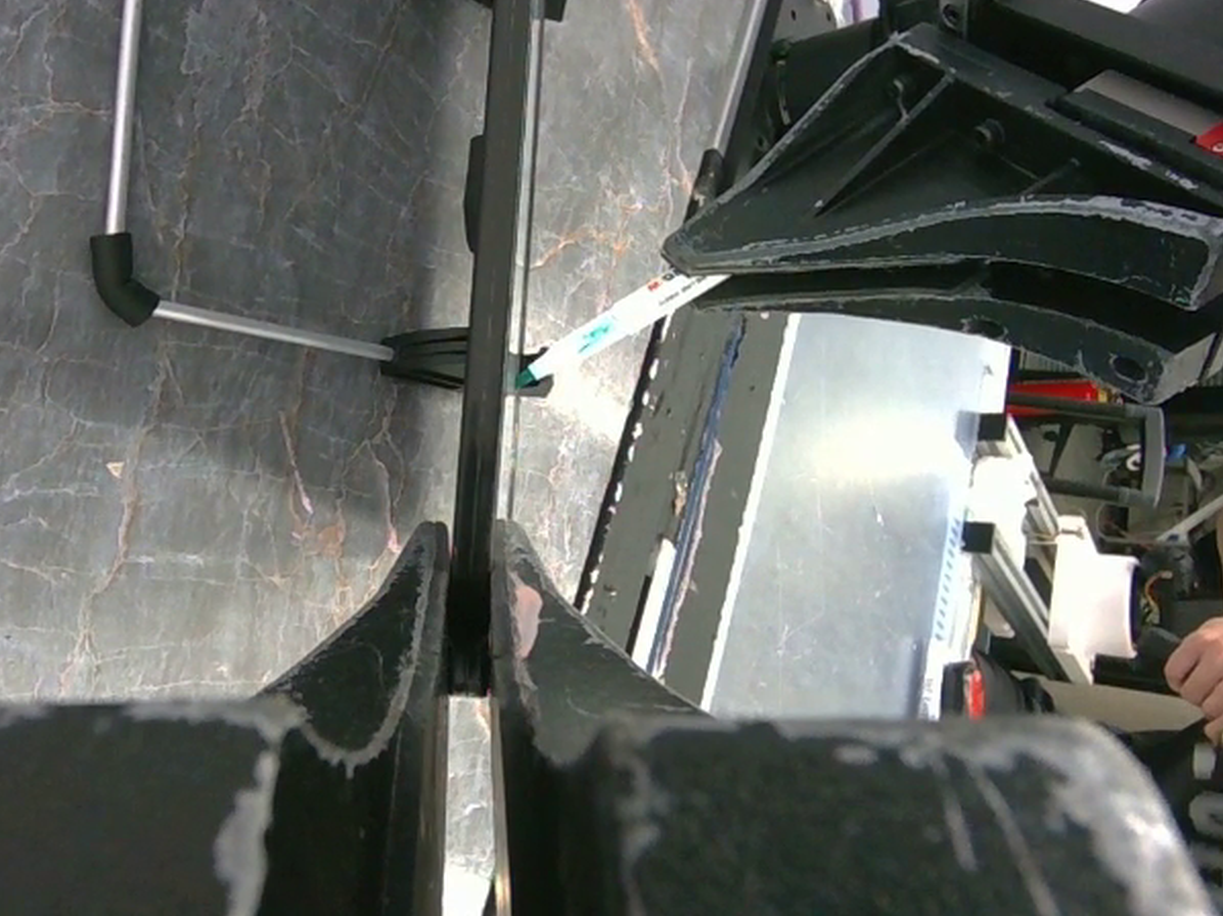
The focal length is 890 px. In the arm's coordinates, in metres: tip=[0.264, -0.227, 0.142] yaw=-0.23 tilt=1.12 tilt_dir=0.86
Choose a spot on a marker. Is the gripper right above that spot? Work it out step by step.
Marker: at (655, 301)
Going straight down, the gripper lands at: (135, 516)
Offset right in the image ≈ 0.101 m
Offset up in the image ≈ 0.059 m
Image right, in the arm's axes = (cos(yaw), sin(yaw)) = (cos(-0.23), sin(-0.23)) = (0.974, -0.228)
Image up, in the arm's axes = (-sin(yaw), cos(yaw)) = (0.228, 0.974)
Move = offset right × image right + offset up × image up = 0.101 × (0.974, -0.228) + 0.059 × (0.228, 0.974) = (0.112, 0.034) m
Target = tip + move = (0.264, -0.227) + (0.112, 0.034) = (0.376, -0.193) m
Length of the move = √(0.112² + 0.034²) = 0.117 m
Lined up (within 0.02 m)? 0.117 ≥ 0.02, so no
